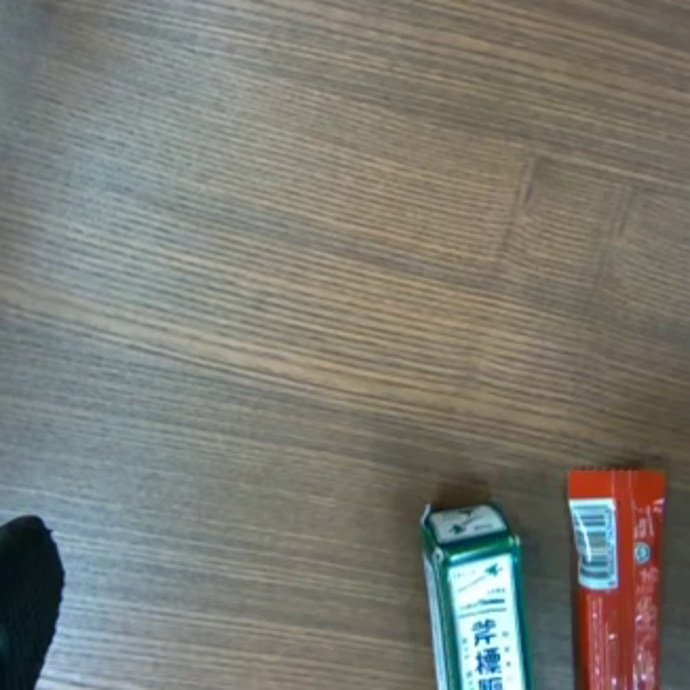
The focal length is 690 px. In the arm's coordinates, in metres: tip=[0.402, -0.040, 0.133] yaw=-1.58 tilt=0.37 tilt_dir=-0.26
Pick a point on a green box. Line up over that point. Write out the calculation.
Green box: at (477, 610)
Going straight down, the gripper lands at: (358, 368)
Offset right in the image ≈ 0.039 m
Offset up in the image ≈ -0.076 m
Image right, in the arm's axes = (cos(yaw), sin(yaw)) = (cos(-1.58), sin(-1.58)) = (-0.009, -1.000)
Image up, in the arm's axes = (-sin(yaw), cos(yaw)) = (1.000, -0.009)
Move = offset right × image right + offset up × image up = 0.039 × (-0.009, -1.000) + (-0.076) × (1.000, -0.009) = (-0.076, -0.038) m
Goal = tip + move = (0.402, -0.040) + (-0.076, -0.038) = (0.326, -0.078) m
Distance to move = √((-0.076)² + (-0.038)²) = 0.085 m
Lined up to begin with (within 0.02 m)? 0.085 ≥ 0.02, so no
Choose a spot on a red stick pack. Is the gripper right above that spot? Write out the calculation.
Red stick pack: at (617, 585)
Going straight down, the gripper lands at: (358, 368)
Offset right in the image ≈ 0.094 m
Offset up in the image ≈ -0.078 m
Image right, in the arm's axes = (cos(yaw), sin(yaw)) = (cos(-1.58), sin(-1.58)) = (-0.009, -1.000)
Image up, in the arm's axes = (-sin(yaw), cos(yaw)) = (1.000, -0.009)
Move = offset right × image right + offset up × image up = 0.094 × (-0.009, -1.000) + (-0.078) × (1.000, -0.009) = (-0.079, -0.093) m
Goal = tip + move = (0.402, -0.040) + (-0.079, -0.093) = (0.323, -0.133) m
Distance to move = √((-0.079)² + (-0.093)²) = 0.122 m
Lined up (within 0.02 m)? 0.122 ≥ 0.02, so no
